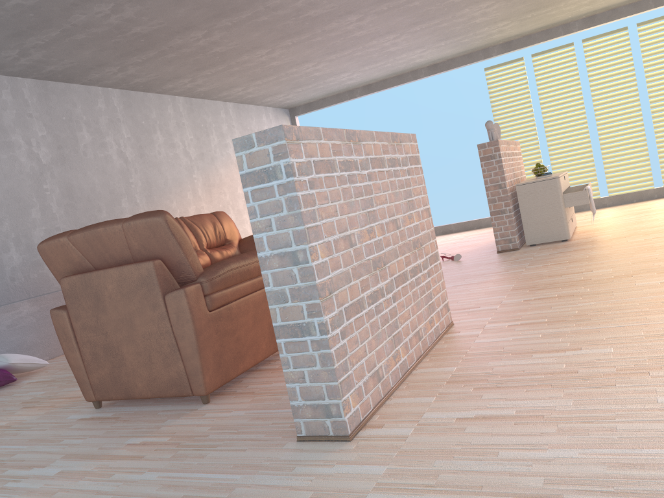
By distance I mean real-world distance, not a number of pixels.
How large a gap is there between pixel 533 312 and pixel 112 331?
7.00ft

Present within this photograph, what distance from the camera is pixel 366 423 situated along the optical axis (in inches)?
79.5

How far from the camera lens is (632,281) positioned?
327cm

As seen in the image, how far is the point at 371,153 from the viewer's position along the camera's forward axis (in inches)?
97.4

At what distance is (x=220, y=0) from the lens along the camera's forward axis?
14.3 ft

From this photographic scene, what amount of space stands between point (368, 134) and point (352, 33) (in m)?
3.89

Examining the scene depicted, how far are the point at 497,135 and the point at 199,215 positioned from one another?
120 inches

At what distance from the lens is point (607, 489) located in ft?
4.37

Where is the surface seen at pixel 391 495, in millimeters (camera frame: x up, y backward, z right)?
(-645, -1507, 156)

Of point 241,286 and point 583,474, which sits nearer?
point 583,474

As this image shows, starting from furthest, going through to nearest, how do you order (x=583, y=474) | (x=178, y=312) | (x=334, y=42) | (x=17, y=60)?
1. (x=334, y=42)
2. (x=17, y=60)
3. (x=178, y=312)
4. (x=583, y=474)

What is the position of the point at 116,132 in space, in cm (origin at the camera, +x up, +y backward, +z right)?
(123, -607, -228)

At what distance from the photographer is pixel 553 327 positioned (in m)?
2.70

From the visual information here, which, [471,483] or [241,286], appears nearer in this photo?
[471,483]

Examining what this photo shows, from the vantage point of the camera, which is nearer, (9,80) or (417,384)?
(417,384)

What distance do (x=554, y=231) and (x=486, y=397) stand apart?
3740 mm

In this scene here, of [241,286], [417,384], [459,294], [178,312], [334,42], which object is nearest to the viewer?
[417,384]

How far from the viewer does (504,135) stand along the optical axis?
8120mm

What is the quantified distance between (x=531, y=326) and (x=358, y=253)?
3.68ft

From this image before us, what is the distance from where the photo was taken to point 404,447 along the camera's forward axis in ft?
5.82

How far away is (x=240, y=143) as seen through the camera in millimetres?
1903

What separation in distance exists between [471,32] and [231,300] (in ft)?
18.0

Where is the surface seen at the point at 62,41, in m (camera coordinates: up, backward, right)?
(1.63, -4.52, -2.12)
